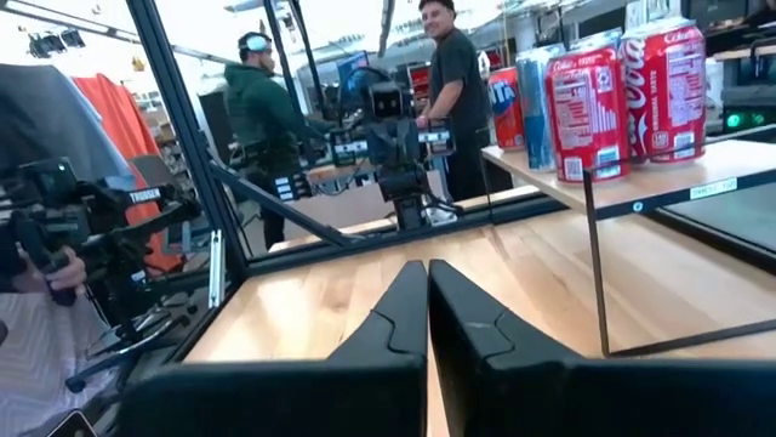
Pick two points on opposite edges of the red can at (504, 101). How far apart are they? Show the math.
Real span: about 11.8 cm
Edge pixels: (501, 70), (511, 149)
Span in pixels = sqrt((511 - 501)^2 + (149 - 70)^2) = 80 px
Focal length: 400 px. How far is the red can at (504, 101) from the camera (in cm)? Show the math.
Depth = focal length * real span / span in pixels = 400 * 11.8 / 80 = 59.0 cm
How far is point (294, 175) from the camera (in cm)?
220.7
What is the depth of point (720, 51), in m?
3.516
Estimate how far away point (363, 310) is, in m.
0.552
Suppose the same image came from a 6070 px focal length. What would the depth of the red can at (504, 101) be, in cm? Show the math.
Depth = focal length * real span / span in pixels = 6070 * 11.8 / 80 = 895.3 cm
